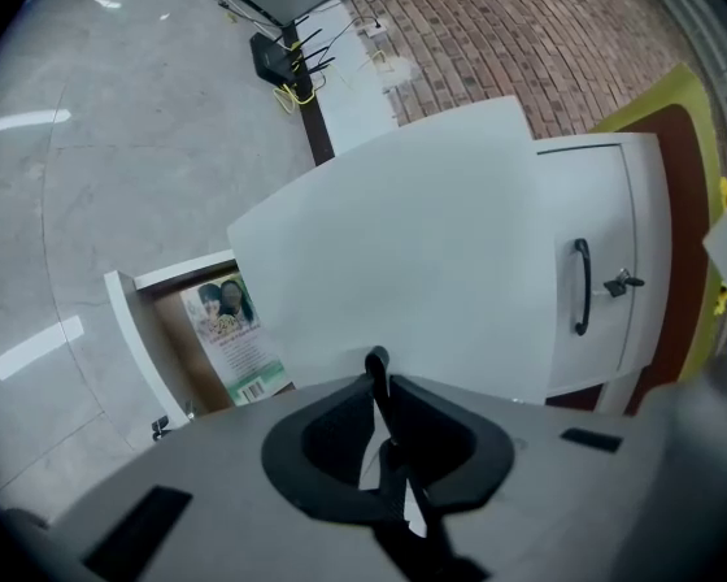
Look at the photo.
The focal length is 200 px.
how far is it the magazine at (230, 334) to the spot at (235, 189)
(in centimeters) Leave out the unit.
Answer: 34.8
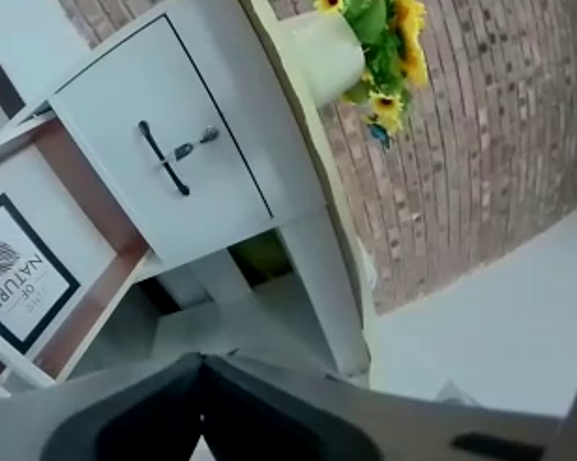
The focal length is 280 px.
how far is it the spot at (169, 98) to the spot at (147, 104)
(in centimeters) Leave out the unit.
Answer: 2.9
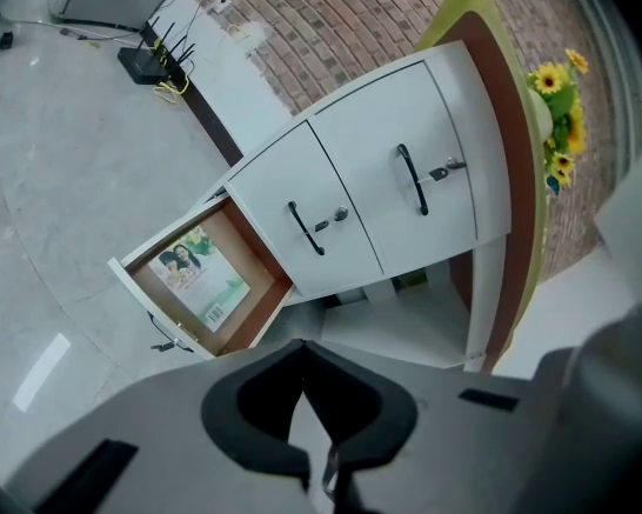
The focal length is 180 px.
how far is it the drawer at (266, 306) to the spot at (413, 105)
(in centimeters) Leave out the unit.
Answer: 49.6
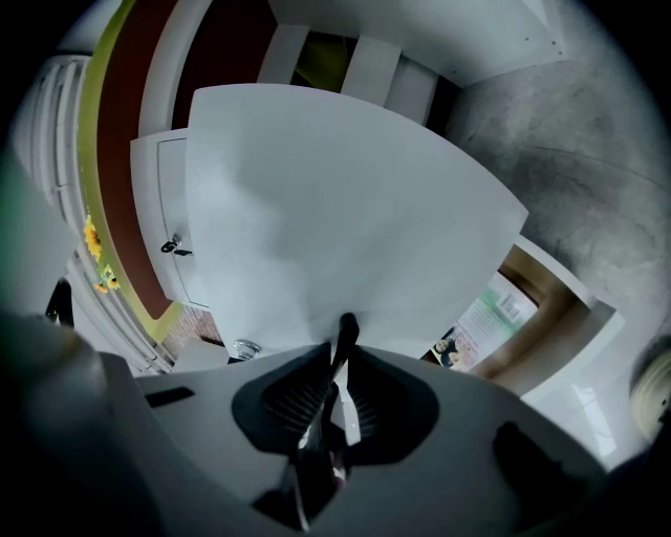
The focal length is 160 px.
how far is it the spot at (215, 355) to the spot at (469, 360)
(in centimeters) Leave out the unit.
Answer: 180.7
